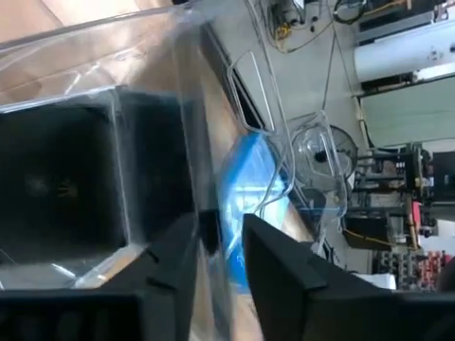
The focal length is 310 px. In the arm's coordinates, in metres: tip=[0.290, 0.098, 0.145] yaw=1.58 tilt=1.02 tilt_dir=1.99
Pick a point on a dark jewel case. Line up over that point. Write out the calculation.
Dark jewel case: pixel (30, 184)
Where the gripper would land: (15, 204)
Gap right in the image ≈ 0.010 m
Gap up in the image ≈ 0.012 m
Image right, in the arm's axes = (cos(yaw), sin(yaw)) = (cos(1.58), sin(1.58)) = (-0.009, 1.000)
Image up, in the arm's axes = (-sin(yaw), cos(yaw)) = (-1.000, -0.009)
Move = gap right × image right + gap up × image up = 0.010 × (-0.009, 1.000) + 0.012 × (-1.000, -0.009) = (-0.012, 0.010) m
Goal = tip + move = (0.290, 0.098) + (-0.012, 0.010) = (0.278, 0.108) m
Length of the move = √((-0.012)² + 0.010²) = 0.016 m
Lined up before the move (within 0.02 m)? 0.016 < 0.02, so yes
